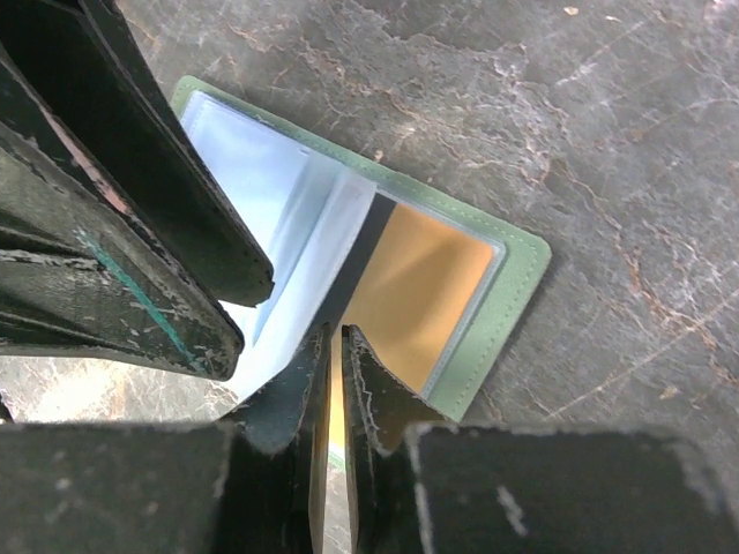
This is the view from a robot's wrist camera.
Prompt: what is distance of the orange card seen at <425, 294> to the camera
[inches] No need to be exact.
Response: approximately 7 in

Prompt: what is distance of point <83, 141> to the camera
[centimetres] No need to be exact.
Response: approximately 11 cm

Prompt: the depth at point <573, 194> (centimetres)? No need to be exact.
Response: approximately 16 cm

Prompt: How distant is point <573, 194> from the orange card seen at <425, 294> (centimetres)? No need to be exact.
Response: approximately 6 cm

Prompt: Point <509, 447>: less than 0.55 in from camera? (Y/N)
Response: N

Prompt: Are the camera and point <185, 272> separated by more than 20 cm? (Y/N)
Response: N

